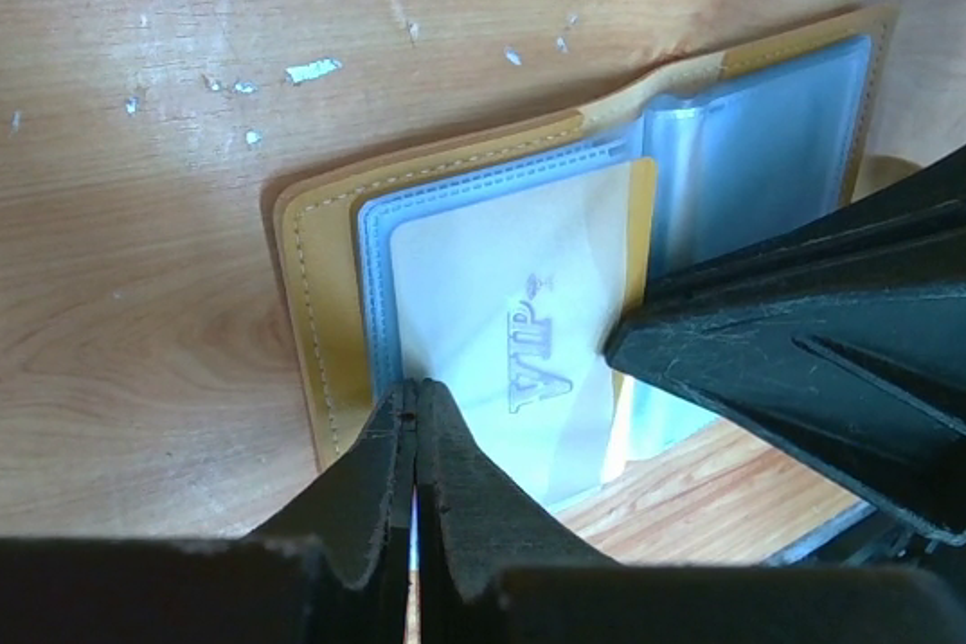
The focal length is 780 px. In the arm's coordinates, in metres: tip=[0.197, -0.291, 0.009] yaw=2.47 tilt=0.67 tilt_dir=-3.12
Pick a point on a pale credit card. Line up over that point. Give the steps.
Pale credit card: at (508, 295)
Going straight down, the gripper lands at: (394, 376)
Gap right in the picture ≈ 0.020 m
Gap up in the picture ≈ 0.017 m
Picture right, in the arm's axes = (cos(yaw), sin(yaw)) = (cos(2.47), sin(2.47)) = (-0.783, 0.622)
Picture up, in the arm's axes = (-sin(yaw), cos(yaw)) = (-0.622, -0.783)
Move = gap right × picture right + gap up × picture up = 0.020 × (-0.783, 0.622) + 0.017 × (-0.622, -0.783) = (-0.026, -0.001) m
New position = tip + move = (0.197, -0.291) + (-0.026, -0.001) = (0.171, -0.292) m
Distance to move = √((-0.026)² + (-0.001)²) = 0.026 m
Already lined up (within 0.02 m)? 0.026 ≥ 0.02, so no
